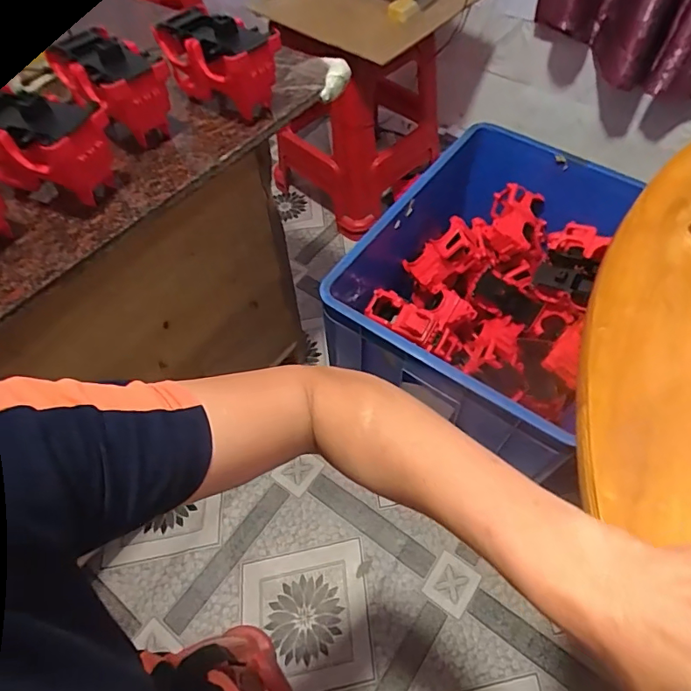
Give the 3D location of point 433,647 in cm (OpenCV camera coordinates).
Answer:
(15.1, 52.0, 84.9)

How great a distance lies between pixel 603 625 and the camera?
0.668 feet

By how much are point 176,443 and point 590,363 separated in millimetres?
259

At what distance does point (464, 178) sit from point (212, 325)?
2.086 feet

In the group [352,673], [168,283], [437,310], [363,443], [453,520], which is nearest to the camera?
[453,520]

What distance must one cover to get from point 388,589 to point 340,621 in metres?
0.100

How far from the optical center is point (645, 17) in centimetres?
101.7

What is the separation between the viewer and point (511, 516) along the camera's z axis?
0.246 metres

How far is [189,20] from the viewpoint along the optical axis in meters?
0.658

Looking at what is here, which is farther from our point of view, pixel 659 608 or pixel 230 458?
pixel 230 458

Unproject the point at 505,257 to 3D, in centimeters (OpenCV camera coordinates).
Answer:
(34.5, -19.0, 106.8)

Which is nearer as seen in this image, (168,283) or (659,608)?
(659,608)

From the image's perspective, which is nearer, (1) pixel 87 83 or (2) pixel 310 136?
(1) pixel 87 83

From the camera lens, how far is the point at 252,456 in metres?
0.293

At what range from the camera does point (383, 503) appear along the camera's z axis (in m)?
0.989

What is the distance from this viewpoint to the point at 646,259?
369mm

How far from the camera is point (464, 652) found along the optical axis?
84.1cm

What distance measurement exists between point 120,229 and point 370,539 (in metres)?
0.711

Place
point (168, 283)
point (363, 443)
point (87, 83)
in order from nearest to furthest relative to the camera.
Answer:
point (363, 443), point (87, 83), point (168, 283)

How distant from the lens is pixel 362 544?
93.6 centimetres

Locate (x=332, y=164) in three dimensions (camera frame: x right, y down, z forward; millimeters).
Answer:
(-32, -463, 1265)

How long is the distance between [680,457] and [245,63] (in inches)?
21.80

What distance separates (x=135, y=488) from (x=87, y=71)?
52.6cm
